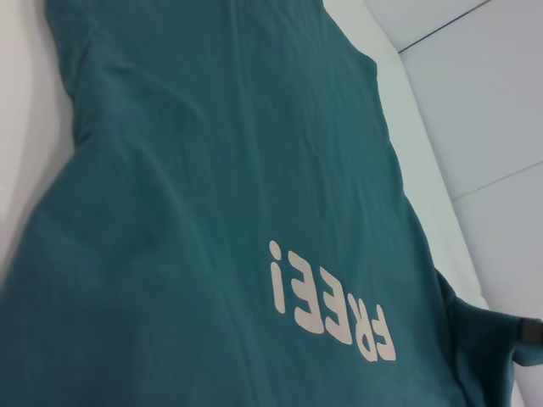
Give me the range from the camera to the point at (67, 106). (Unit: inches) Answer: 9.3 inches
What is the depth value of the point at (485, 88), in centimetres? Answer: 101.9 centimetres
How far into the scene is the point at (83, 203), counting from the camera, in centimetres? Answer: 20.5 centimetres
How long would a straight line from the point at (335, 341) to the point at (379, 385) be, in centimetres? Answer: 6.0 centimetres
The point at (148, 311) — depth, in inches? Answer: 8.3 inches
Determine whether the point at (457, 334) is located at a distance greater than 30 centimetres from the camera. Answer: yes
